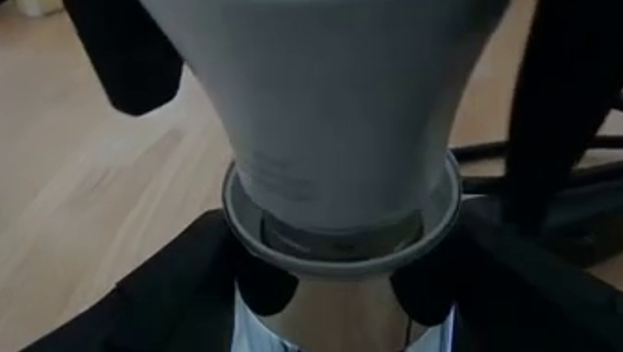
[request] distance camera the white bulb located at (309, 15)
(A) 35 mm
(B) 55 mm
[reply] (B)
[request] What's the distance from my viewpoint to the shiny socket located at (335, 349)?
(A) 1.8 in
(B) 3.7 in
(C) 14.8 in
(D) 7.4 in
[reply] (B)
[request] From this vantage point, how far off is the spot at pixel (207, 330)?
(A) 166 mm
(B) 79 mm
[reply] (B)
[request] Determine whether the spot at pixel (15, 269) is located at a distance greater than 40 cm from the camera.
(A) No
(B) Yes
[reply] (A)
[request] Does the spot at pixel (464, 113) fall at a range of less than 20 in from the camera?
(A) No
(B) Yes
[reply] (B)
